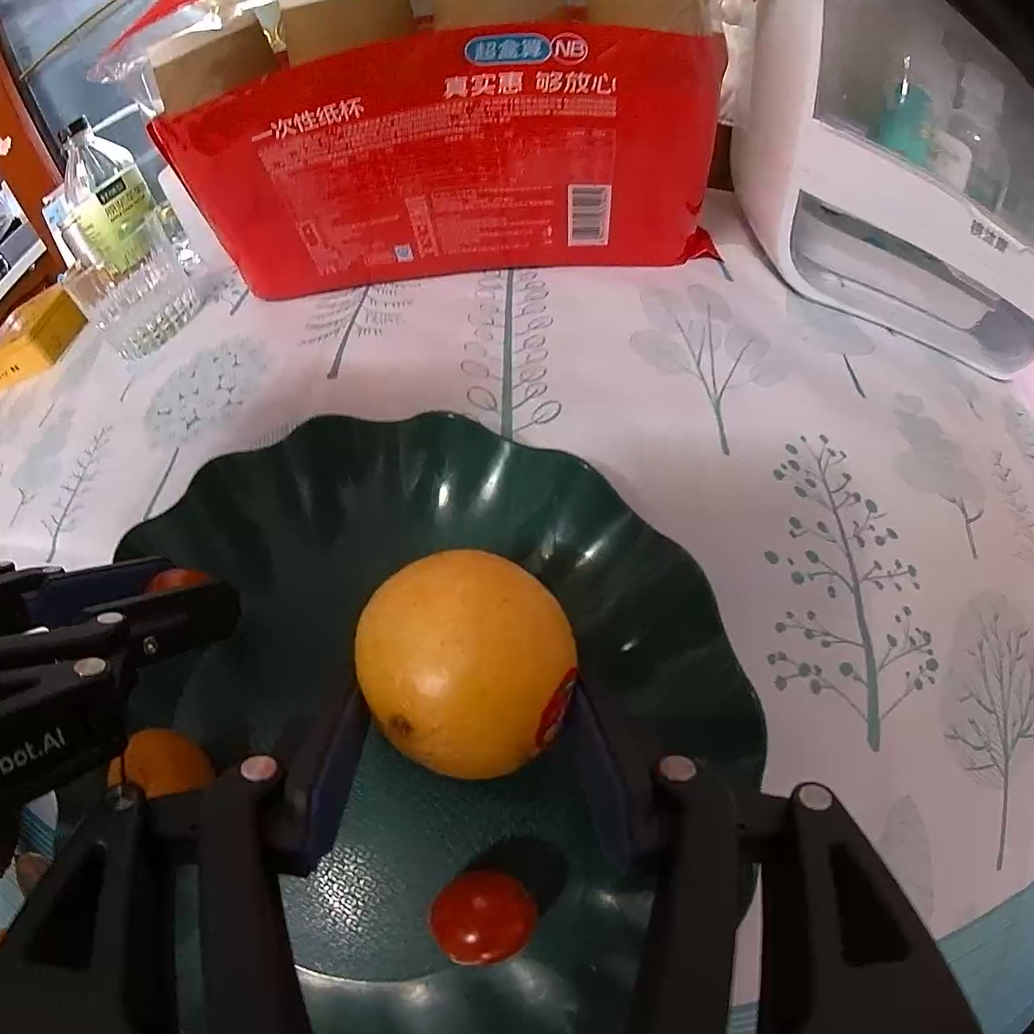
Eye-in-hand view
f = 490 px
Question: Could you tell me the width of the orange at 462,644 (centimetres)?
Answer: roughly 5.0 cm

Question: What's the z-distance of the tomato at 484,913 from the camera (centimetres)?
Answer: roughly 9.4 cm

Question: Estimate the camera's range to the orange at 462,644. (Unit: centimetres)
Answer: roughly 9.2 cm

